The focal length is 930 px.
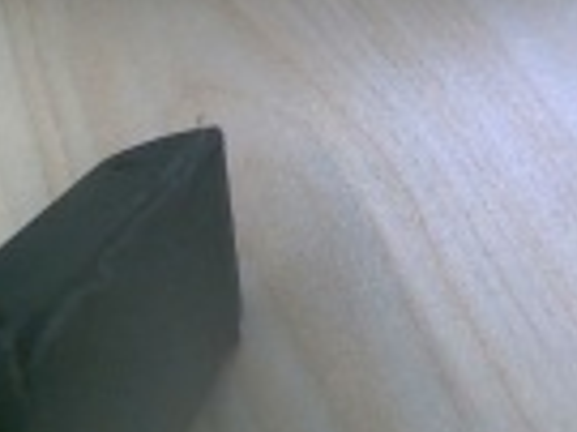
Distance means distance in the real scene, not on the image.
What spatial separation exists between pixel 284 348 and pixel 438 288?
18mm

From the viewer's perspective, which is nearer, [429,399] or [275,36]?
[429,399]

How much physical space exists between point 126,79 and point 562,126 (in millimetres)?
56

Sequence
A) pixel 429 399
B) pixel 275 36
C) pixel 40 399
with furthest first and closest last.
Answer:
1. pixel 275 36
2. pixel 429 399
3. pixel 40 399

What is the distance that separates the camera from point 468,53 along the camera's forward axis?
115mm

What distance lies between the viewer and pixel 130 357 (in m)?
0.073

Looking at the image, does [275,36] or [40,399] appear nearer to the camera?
[40,399]

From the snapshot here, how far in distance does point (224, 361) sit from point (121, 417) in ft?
0.104

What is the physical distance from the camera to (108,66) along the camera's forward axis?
0.127 meters

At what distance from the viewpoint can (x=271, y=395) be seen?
0.103 metres

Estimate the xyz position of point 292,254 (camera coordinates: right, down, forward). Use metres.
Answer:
(0.001, 0.004, 0.110)

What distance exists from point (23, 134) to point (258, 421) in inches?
1.92

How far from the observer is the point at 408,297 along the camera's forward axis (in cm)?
10.4

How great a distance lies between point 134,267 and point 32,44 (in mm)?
67

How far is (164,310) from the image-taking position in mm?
77

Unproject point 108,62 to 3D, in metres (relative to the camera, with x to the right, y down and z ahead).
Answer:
(-0.022, -0.020, 0.127)

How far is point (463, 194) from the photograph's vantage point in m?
0.108

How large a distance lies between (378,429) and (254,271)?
0.078 ft

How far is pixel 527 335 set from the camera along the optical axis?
0.324ft

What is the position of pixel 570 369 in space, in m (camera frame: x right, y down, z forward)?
(0.030, 0.016, 0.096)

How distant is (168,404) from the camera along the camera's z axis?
8.0 cm

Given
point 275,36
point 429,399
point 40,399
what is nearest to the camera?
point 40,399
